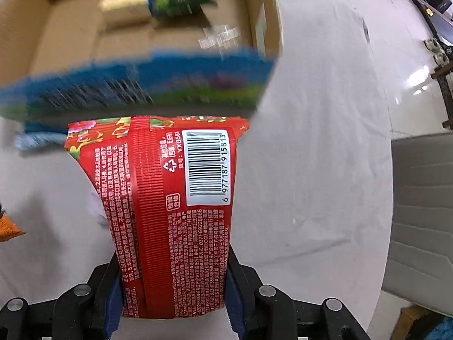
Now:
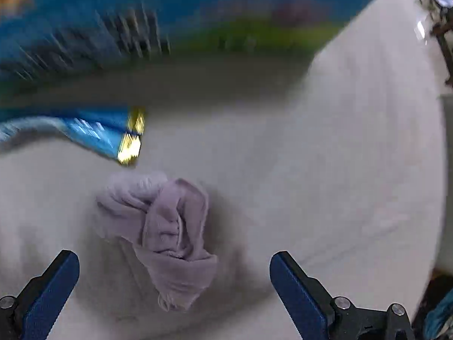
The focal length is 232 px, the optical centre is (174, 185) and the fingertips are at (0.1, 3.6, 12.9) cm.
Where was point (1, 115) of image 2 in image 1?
[33, 127]
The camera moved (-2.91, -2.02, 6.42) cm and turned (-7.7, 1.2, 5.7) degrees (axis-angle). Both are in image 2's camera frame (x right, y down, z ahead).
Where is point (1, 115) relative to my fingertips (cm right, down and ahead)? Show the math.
Match in image 1: (33, 127)
Lens distortion: too large to triangulate
Depth by eye ≈ 16.1 cm
Right of the camera ≈ -15.9 cm
Down from the camera ≈ -6.4 cm
Offset = (right, down, depth) - fingertips = (-15.9, -6.4, 16.1) - (0.1, 3.6, 12.9) = (-16.0, -10.0, 3.2) cm
Would closing now pinch that exact spot? no
